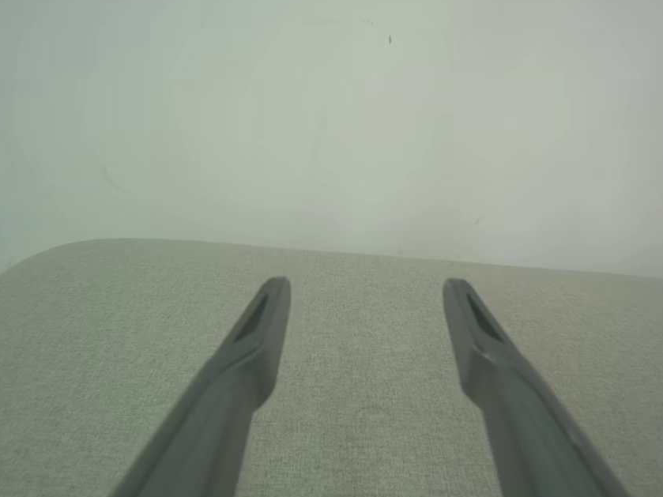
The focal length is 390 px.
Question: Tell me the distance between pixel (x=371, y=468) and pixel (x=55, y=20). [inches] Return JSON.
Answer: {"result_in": 26.1}

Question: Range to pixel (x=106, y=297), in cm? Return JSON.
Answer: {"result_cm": 34.9}

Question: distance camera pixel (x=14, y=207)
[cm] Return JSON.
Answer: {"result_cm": 62.5}

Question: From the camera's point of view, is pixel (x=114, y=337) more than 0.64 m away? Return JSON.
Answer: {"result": false}

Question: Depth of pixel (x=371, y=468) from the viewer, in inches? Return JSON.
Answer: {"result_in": 8.1}

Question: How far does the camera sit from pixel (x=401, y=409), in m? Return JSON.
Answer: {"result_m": 0.242}

